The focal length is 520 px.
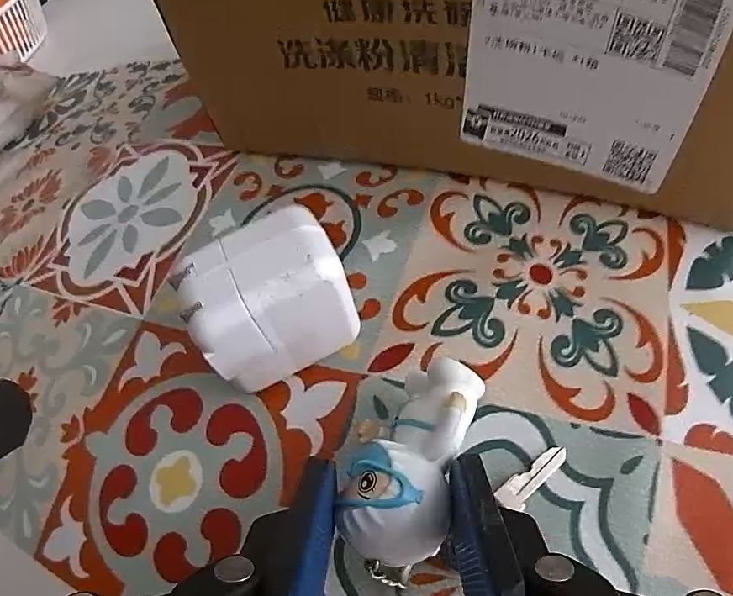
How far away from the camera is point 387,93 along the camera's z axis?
0.175 metres

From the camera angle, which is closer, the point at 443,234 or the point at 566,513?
the point at 566,513

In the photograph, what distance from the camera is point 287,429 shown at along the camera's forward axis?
152 mm

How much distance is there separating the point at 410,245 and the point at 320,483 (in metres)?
0.102

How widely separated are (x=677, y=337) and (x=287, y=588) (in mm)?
140

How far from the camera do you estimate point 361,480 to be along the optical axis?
10.8 cm

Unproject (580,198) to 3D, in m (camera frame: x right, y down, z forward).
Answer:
(0.082, -0.039, 0.186)

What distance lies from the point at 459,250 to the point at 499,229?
18mm

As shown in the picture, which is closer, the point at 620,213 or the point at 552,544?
the point at 552,544

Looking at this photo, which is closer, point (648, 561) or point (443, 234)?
point (648, 561)

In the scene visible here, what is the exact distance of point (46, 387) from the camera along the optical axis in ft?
0.585

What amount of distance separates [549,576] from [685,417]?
92mm

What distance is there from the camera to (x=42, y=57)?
16.88 inches

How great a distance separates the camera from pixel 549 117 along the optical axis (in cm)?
15.8

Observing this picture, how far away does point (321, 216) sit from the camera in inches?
7.90

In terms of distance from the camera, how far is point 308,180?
0.705ft

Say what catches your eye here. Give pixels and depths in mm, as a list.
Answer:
- key (532, 475): 130 mm
- white charger block (271, 298): 129 mm

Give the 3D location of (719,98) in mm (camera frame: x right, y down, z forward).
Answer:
(106, -64, 123)
